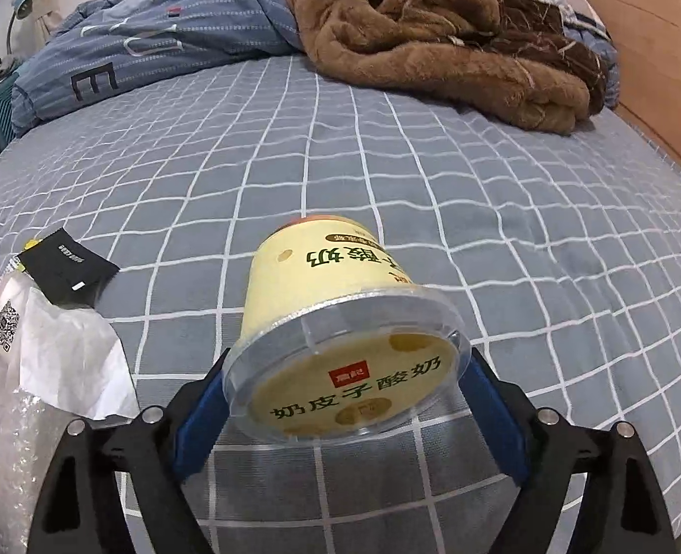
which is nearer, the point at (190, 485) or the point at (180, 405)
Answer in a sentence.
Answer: Looking at the point at (190, 485) and the point at (180, 405), what sits nearer the lens is the point at (180, 405).
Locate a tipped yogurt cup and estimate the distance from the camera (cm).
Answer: (347, 342), 7.6 cm
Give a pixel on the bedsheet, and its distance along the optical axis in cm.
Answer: (544, 228), 20.7 cm
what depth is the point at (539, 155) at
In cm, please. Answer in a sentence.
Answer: The camera is separated from the point at (539, 155) by 27.8 cm.
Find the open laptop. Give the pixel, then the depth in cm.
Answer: I can't find the open laptop in this picture.
